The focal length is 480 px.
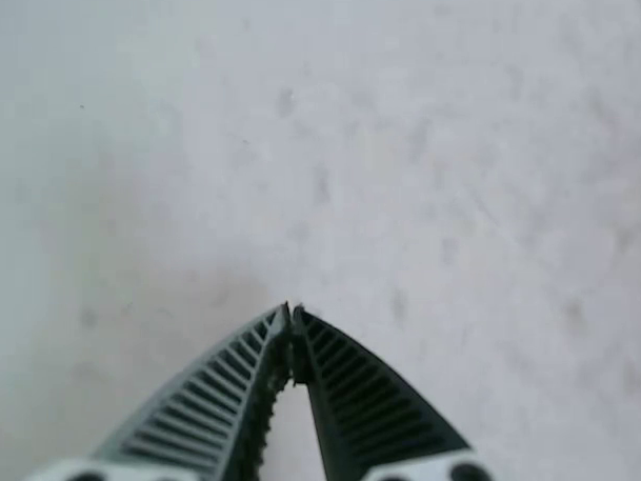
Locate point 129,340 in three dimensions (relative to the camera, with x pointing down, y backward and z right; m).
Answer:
(0.032, -0.153, -0.061)

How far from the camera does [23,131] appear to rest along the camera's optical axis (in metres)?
0.170

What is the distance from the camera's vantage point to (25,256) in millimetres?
162

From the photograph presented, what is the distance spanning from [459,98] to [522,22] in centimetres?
3.2

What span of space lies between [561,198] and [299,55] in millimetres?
95

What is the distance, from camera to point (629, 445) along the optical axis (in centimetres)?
13.3

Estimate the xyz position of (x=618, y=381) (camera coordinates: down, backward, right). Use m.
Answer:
(0.039, -0.135, 0.082)

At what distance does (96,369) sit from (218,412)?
7.8 centimetres

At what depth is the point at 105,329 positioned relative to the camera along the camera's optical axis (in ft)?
0.507

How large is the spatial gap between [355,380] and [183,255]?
7.8cm

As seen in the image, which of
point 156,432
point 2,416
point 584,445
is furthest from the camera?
point 2,416

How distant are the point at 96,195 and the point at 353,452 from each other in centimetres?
12.4

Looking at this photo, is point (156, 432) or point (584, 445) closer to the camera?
point (156, 432)

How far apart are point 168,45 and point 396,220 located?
0.102m

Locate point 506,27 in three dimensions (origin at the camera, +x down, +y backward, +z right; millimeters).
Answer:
(-68, -155, 60)

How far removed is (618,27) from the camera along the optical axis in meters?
0.150

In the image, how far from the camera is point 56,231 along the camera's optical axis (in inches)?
6.38

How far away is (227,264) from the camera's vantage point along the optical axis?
153 mm

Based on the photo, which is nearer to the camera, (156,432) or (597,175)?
(156,432)

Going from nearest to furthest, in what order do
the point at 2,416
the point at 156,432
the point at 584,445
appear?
the point at 156,432 → the point at 584,445 → the point at 2,416

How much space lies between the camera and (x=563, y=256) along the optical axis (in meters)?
0.142

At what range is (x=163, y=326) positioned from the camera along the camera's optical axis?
0.500ft
